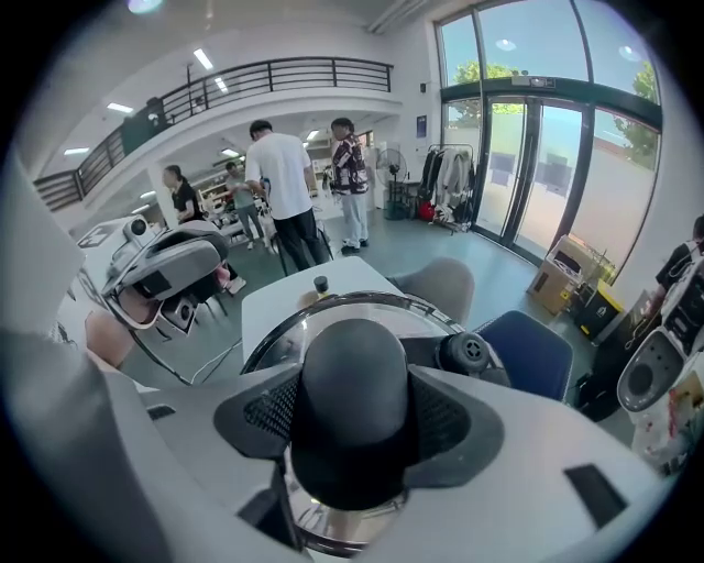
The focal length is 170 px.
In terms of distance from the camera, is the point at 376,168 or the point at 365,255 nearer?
the point at 365,255

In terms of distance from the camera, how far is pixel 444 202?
130.27 inches

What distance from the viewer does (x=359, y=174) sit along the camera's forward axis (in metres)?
2.045

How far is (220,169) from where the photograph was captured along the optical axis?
397.2 cm

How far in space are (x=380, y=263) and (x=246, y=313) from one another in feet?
6.802

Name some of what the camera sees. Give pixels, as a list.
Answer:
- knob (354, 368)

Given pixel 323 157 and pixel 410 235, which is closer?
pixel 410 235

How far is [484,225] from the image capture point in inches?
115.50

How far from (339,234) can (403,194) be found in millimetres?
2139

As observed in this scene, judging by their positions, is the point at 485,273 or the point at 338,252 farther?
the point at 338,252

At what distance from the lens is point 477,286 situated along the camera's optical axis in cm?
195.5

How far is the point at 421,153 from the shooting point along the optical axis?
10.780 ft

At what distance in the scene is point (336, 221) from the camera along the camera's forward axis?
4250mm

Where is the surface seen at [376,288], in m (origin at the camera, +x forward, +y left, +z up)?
(0.743, -0.095, -0.015)

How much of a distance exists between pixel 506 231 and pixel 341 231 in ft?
11.285

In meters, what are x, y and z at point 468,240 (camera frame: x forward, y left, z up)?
(2.925, -2.257, 0.909)

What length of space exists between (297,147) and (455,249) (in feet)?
9.232

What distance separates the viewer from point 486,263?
2.311 metres
